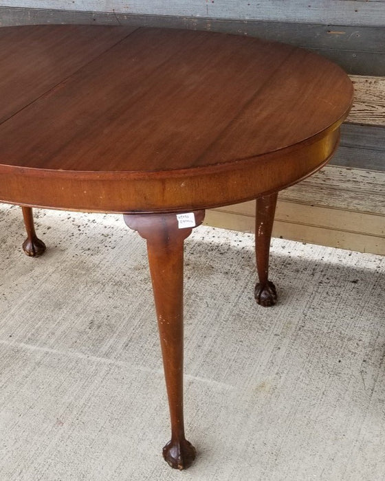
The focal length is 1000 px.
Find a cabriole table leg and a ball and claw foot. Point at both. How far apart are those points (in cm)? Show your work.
Cabriole table leg: pixel (170, 312), depth ≈ 221.1 cm
Ball and claw foot: pixel (179, 454), depth ≈ 235.5 cm
Difference across the image ≈ 34.6 cm
Depth difference = 235.5 - 221.1 = 14.4 cm
Distance = sqrt(difference across the image^2 + depth difference^2) = sqrt(34.6^2 + 14.4^2) = 37.5 cm
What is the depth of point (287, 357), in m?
2.697
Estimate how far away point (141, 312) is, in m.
2.906
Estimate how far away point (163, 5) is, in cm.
286.5
